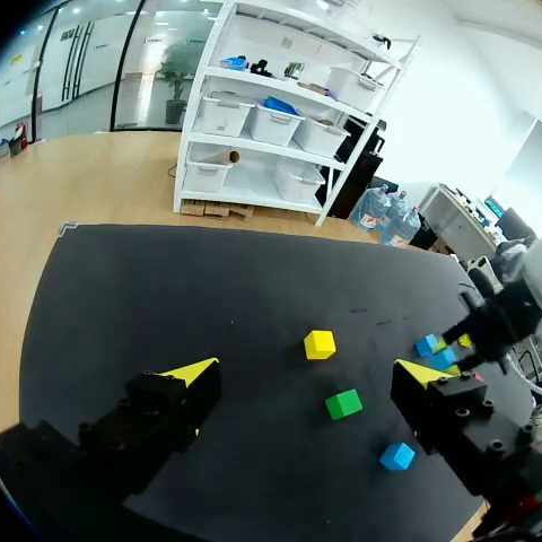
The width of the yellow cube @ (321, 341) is 3.9 centimeters.
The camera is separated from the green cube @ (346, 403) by 25.4 centimeters.
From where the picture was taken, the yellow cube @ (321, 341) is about 30.2 centimeters away.
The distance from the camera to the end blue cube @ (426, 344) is 38.4 centimeters.
